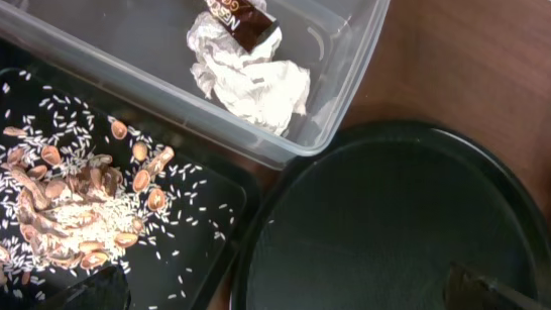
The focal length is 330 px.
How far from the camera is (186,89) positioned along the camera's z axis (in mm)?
326

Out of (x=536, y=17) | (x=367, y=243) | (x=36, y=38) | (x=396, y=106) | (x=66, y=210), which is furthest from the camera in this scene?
(x=536, y=17)

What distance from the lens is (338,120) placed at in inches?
9.40

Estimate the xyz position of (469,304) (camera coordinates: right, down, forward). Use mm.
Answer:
(50, 38, 79)

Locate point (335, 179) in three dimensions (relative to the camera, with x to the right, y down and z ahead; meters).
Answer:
(0.063, 0.025, 0.338)

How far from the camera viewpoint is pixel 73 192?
0.282 m

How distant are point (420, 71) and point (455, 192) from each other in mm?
149

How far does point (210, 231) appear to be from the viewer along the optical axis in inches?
12.01

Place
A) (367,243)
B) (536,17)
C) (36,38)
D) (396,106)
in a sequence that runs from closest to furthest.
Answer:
(36,38)
(367,243)
(396,106)
(536,17)

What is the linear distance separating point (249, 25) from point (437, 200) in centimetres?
26.7

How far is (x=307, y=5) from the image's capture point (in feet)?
1.196

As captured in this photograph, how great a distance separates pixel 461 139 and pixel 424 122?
4.7cm

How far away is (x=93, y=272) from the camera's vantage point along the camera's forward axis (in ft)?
0.922

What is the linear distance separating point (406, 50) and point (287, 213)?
244 millimetres

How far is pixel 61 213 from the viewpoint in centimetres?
27.9

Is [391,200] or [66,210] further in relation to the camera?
[391,200]

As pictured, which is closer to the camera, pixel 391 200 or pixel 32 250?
pixel 32 250

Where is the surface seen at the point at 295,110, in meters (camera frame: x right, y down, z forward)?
(0.020, -0.043, 0.320)

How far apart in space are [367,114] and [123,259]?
11.12 inches

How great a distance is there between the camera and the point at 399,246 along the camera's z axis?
336 millimetres

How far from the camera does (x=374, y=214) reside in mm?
338

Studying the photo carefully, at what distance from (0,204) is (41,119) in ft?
0.255
